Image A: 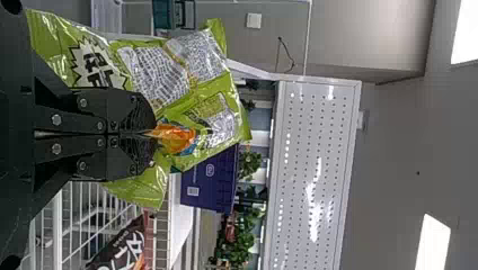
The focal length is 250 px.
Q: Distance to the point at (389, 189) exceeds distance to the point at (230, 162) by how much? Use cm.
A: about 100 cm
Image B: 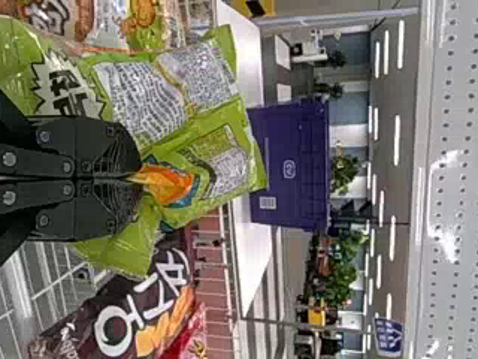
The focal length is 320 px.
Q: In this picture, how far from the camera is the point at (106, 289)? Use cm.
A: about 33 cm
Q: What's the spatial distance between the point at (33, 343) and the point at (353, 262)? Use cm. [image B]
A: about 865 cm
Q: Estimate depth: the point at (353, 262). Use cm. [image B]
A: about 811 cm
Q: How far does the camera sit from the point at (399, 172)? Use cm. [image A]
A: about 230 cm
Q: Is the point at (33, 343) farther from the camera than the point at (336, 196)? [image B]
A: no
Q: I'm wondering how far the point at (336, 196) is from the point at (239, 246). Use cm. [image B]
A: about 708 cm
